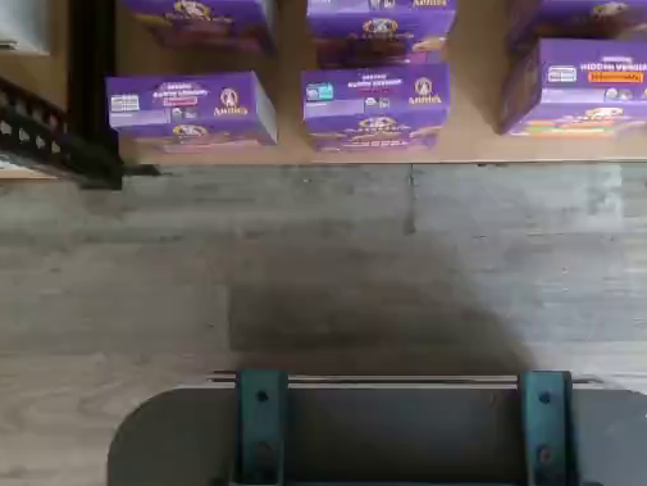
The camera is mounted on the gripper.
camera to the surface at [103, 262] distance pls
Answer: Around 1023 mm
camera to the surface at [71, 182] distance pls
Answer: Around 1032 mm
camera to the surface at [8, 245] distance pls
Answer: Around 1032 mm
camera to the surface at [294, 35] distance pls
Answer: Around 928 mm
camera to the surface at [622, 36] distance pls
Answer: Around 805 mm
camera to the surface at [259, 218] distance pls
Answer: Around 1011 mm
